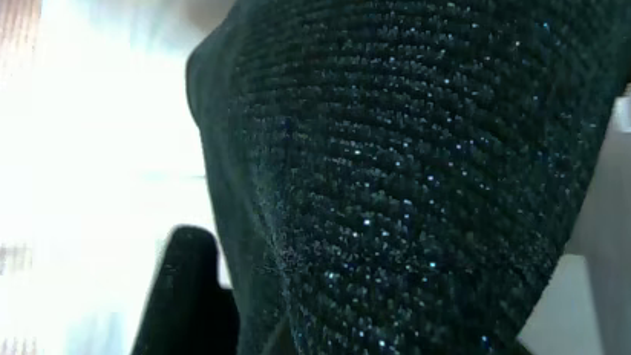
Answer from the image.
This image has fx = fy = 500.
distance camera pixel x=624, y=244
Use millimetres. Answer: I'd estimate 297 millimeters.
Determine whether pixel x=146, y=140 is located at a distance greater than 600 millimeters from the camera. Yes or no? Answer: no
please estimate depth for pixel x=163, y=187
Use millimetres. Answer: It's about 330 millimeters away.
What's the depth of pixel x=610, y=289 in this frame, in millimetres? Answer: Maybe 296 millimeters.
So how far is pixel x=146, y=140 from pixel x=129, y=262, in millimetres? Answer: Best guess: 77 millimeters.
Less than 700 millimeters from the camera: is that where pixel x=608, y=296 is? Yes or no? Answer: yes
Pixel x=610, y=289 is how far from pixel x=152, y=135, in millimetres? Answer: Straight line: 304 millimeters.
How far back from the lens is pixel x=129, y=262, in millimetres? Answer: I'd say 328 millimeters.
